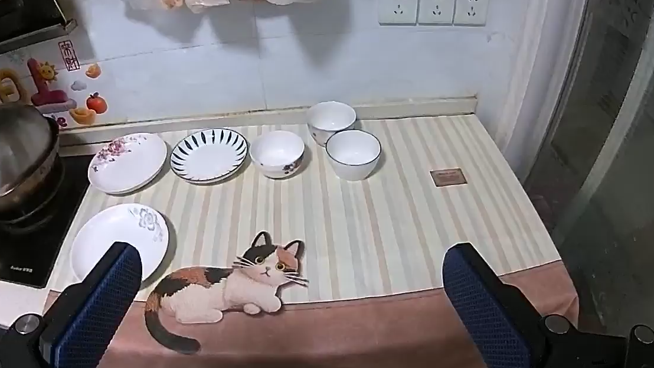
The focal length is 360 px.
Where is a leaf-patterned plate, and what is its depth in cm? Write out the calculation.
Location: (206, 156)
Opposite edges: (170, 156), (245, 156)
Apparent size = 245 - 170 = 75 px
Physical size ~ 17.5 cm
Depth = focal length * physical size / apparent size = 360 * 17.5 / 75 = 84.0 cm
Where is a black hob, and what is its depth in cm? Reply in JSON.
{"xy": [0, 252], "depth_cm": 59.4}
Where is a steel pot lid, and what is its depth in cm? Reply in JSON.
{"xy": [0, 146], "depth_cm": 55.7}
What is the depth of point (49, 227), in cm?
65.7
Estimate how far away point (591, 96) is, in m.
0.56
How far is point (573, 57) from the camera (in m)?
0.57
